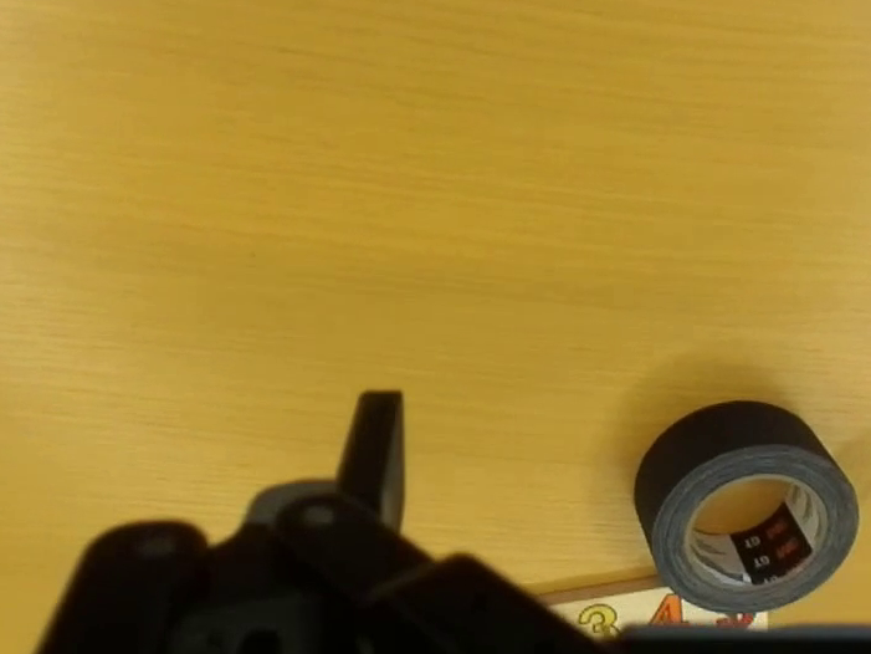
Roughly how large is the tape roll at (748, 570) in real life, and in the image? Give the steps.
Physical span ≈ 12.6 cm
Edges: (711, 407), (782, 604)
Apparent span = √((782 - 711)² + (604 - 407)²) = 209 px
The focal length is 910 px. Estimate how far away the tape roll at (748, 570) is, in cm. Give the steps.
Distance from the camera = focal length × physical span / apparent span = 910 × 12.6 / 209 = 54.9 cm
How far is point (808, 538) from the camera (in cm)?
53.9
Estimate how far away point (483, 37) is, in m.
0.449
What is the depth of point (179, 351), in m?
0.513
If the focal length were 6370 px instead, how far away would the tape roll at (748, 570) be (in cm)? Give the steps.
Distance from the camera = focal length × physical span / apparent span = 6370 × 12.6 / 209 = 384.0 cm
